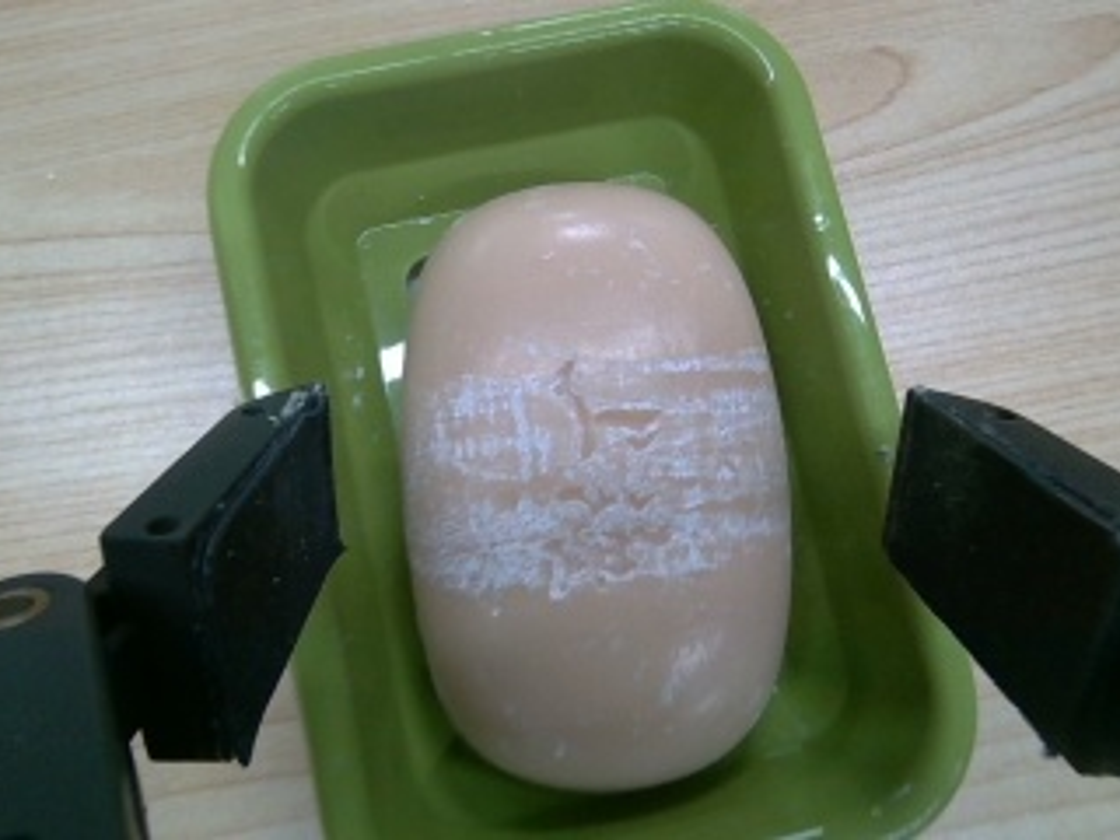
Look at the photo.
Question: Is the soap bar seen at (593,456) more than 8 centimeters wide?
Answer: No.

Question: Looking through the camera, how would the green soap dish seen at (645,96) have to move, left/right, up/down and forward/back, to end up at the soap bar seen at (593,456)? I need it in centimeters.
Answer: left: 1 / down: 6 / back: 2

